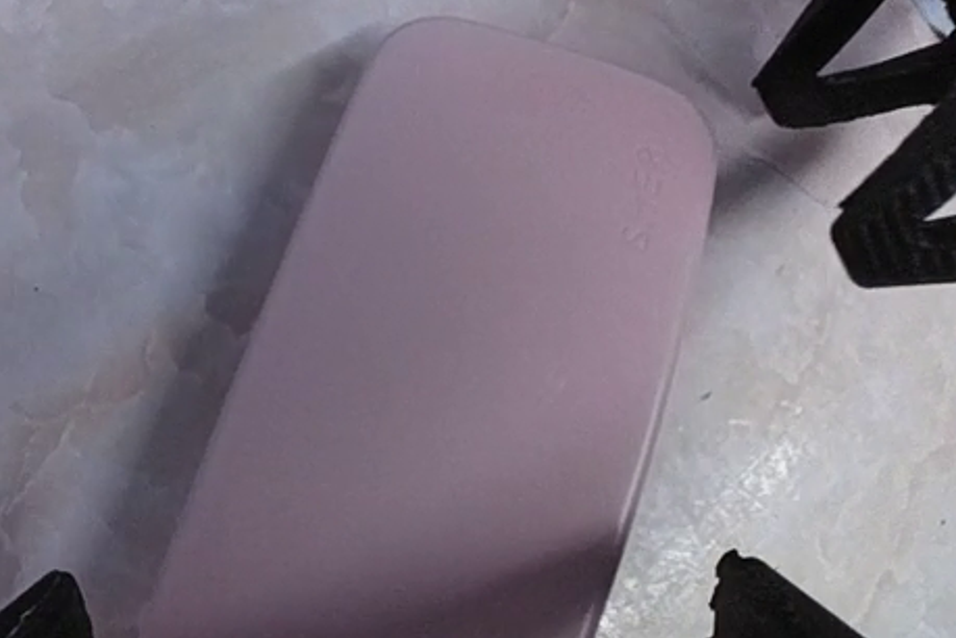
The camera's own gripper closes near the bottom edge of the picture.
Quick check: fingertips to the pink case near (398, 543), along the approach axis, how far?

0.013 meters

